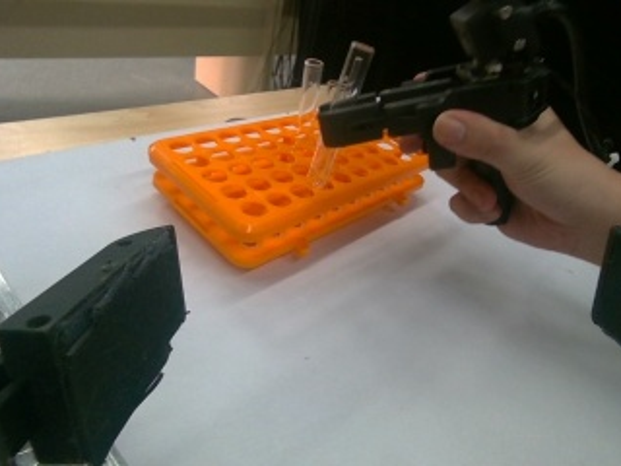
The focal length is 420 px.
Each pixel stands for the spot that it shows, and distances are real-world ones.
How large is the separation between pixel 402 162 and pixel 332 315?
17.2 cm

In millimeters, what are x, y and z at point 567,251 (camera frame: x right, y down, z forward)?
(177, 13, 275)

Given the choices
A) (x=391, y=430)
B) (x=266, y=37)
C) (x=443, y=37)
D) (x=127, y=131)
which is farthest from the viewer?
(x=266, y=37)

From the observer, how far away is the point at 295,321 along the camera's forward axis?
0.28m

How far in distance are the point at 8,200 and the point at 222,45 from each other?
1.57m

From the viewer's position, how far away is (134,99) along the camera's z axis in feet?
6.50

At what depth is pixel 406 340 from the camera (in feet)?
0.93

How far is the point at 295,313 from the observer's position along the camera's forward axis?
286 millimetres

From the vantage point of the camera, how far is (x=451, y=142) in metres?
0.24

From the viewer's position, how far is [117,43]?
147.0 centimetres

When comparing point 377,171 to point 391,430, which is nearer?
point 391,430

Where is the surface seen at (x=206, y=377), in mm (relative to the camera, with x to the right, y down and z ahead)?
(-57, 80, 238)

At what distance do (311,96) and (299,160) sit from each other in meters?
0.06

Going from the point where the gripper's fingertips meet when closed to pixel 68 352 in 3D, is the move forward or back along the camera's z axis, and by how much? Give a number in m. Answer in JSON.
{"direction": "back", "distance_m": 0.049}

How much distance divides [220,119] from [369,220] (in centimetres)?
25.3

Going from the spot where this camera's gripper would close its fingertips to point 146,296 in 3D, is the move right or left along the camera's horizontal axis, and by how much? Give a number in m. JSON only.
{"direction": "left", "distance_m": 0.048}

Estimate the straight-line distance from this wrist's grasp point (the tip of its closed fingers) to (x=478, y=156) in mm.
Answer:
167

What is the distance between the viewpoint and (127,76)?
2162mm

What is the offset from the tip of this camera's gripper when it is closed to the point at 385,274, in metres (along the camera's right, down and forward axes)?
(0.042, 0.032, 0.224)

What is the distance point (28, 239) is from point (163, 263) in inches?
10.34

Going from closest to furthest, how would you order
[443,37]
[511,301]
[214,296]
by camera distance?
[214,296]
[511,301]
[443,37]

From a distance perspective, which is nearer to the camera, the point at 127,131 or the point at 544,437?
the point at 544,437

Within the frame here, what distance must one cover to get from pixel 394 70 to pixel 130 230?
48.37 inches

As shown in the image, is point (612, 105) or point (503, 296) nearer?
point (503, 296)

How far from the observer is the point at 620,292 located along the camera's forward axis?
0.260ft

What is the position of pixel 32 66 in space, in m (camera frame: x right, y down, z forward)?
(-1.279, -0.765, 2.032)

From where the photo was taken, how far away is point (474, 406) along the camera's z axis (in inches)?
9.93
